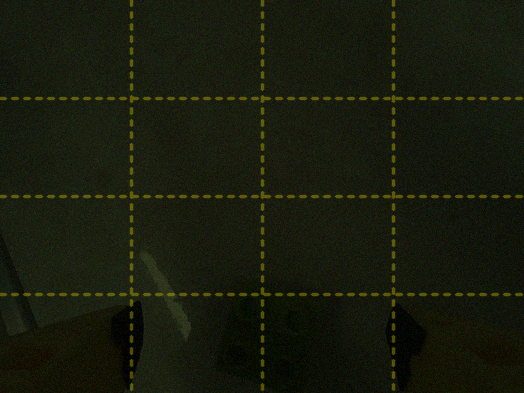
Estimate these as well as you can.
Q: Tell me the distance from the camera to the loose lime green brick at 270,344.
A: Roughly 11.1 cm.
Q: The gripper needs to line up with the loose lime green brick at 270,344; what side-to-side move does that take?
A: 0.2 cm to the right.
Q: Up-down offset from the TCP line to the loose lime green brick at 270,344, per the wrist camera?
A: 2.1 cm down.
